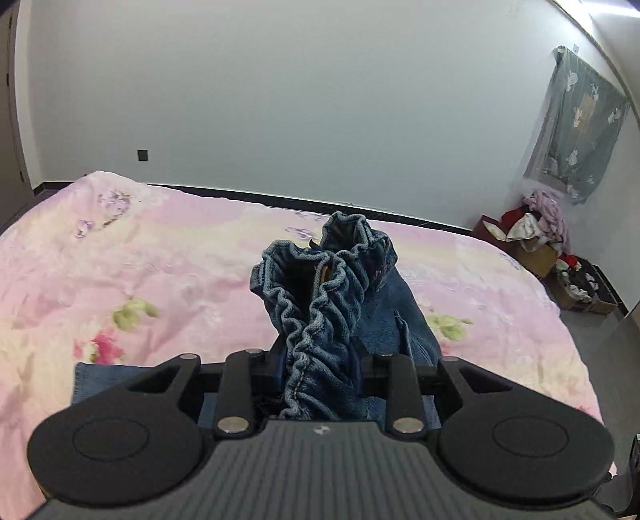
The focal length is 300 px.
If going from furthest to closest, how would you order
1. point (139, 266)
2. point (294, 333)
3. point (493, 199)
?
point (493, 199) → point (139, 266) → point (294, 333)

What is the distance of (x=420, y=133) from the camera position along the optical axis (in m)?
1.599

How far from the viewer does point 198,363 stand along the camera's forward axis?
0.087m

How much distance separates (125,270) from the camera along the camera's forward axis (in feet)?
1.620

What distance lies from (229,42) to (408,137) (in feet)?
3.932

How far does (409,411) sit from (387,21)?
5.824ft

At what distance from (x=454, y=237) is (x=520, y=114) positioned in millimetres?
1435

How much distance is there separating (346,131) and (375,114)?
0.656 ft

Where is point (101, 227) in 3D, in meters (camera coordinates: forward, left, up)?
(0.573, 0.538, 0.092)

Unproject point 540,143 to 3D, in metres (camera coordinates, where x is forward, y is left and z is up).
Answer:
(1.523, -1.531, 0.852)

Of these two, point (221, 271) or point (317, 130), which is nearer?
point (221, 271)

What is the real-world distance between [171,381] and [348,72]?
1714 mm

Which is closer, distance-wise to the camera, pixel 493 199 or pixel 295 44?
pixel 295 44

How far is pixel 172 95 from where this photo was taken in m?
1.441

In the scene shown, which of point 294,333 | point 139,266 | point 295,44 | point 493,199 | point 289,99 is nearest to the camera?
point 294,333

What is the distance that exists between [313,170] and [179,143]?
908 mm

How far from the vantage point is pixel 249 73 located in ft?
4.532

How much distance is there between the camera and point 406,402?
0.223 feet

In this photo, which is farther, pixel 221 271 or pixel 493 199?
pixel 493 199

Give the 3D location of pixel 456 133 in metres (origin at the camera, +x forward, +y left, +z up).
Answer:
(1.578, -0.838, 0.819)

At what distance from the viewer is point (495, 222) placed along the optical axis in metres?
1.946

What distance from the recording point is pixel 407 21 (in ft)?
3.778

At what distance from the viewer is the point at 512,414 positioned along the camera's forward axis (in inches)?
2.20
